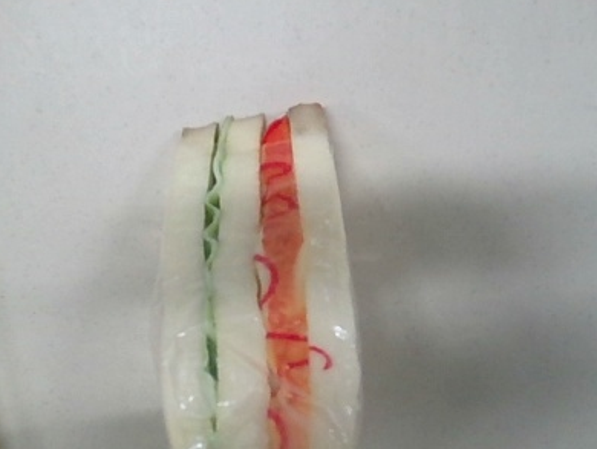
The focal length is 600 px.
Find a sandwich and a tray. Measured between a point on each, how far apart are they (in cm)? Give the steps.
Sandwich: pixel (257, 334), depth ≈ 13.6 cm
Tray: pixel (554, 164), depth ≈ 19.4 cm
Offset in the image plane ≈ 10.9 cm
Depth offset = 19.4 - 13.6 = 5.8 cm
Straight-line distance = √(offset in the image plane² + depth offset²) = √(10.9² + 5.8²) = 12.3 cm
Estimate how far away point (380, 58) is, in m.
0.19
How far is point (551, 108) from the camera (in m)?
0.19
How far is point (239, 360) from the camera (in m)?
0.13
